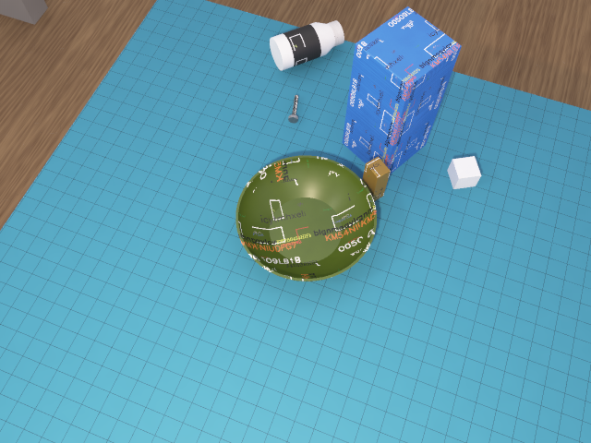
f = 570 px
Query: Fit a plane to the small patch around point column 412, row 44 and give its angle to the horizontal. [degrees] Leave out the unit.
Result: 0
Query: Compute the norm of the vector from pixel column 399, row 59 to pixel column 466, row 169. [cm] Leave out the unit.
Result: 17.3
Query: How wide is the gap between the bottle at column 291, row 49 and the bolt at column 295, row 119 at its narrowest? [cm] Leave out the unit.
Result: 3.9
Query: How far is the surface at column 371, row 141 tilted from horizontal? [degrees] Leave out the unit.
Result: 90
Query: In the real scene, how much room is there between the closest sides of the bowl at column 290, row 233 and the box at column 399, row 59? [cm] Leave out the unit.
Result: 3.6
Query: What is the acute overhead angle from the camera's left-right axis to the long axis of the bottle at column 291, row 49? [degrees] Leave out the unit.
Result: 25
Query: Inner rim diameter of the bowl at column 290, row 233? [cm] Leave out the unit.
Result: 14.3
